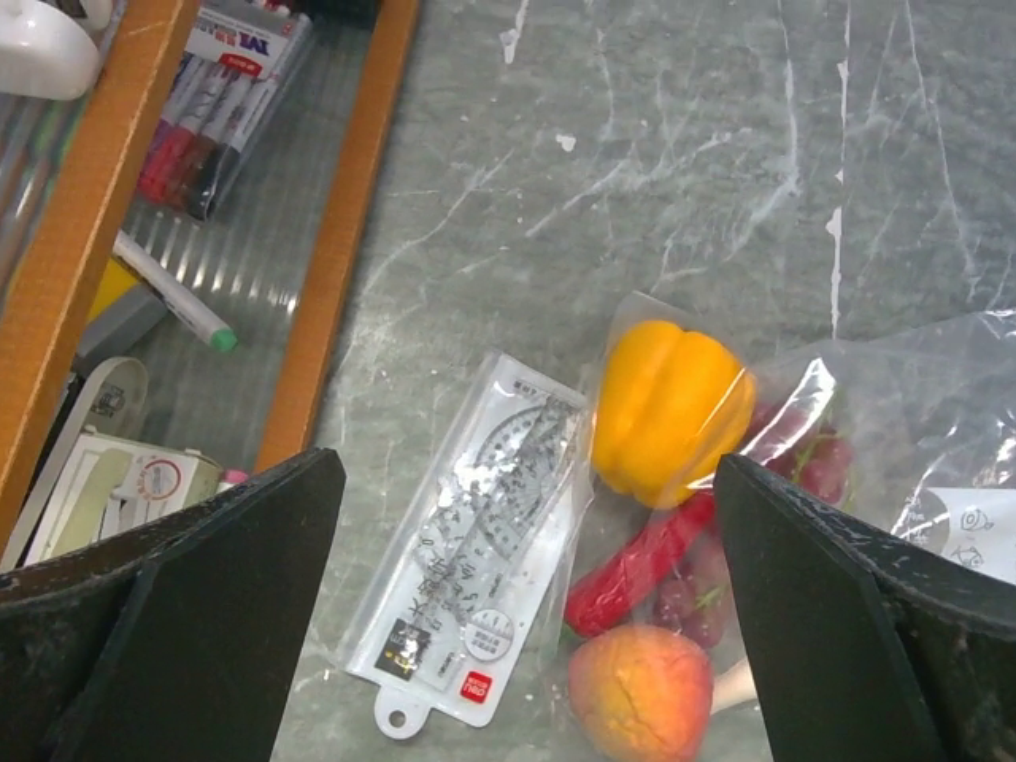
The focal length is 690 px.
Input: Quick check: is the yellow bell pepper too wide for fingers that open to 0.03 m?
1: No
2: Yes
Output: 2
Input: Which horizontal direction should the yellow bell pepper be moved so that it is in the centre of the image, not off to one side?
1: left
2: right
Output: 1
